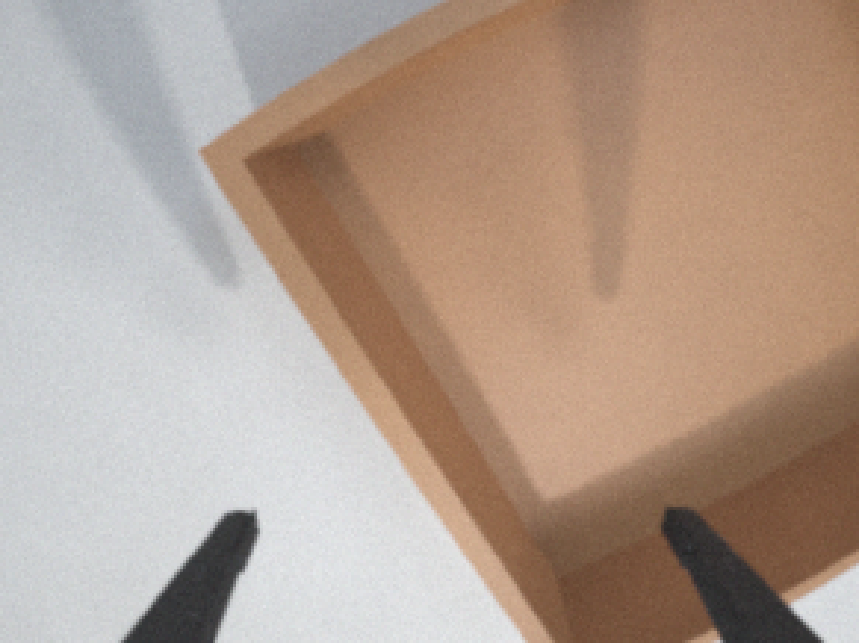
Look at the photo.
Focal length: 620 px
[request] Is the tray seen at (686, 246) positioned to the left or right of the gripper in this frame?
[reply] right
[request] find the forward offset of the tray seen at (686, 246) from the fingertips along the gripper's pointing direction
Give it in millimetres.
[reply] 47
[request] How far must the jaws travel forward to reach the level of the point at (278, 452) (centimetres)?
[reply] 5.2
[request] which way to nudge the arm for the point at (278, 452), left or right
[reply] left
